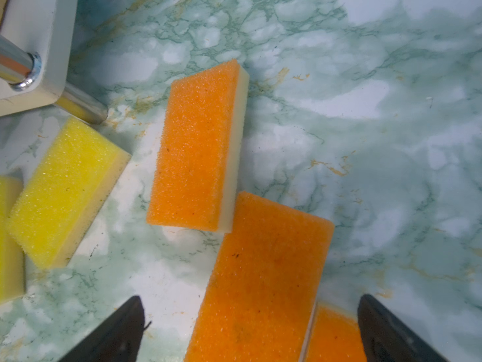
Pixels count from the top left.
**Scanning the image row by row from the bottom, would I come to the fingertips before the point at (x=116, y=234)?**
Yes.

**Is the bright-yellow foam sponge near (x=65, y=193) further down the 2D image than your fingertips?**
No.

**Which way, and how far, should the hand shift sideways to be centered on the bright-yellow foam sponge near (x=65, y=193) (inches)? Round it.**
6 to the left

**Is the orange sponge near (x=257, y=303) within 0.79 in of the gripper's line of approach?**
No.

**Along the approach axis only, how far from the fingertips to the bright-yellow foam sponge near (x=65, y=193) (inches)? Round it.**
4

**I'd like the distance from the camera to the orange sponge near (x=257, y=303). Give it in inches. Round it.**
5

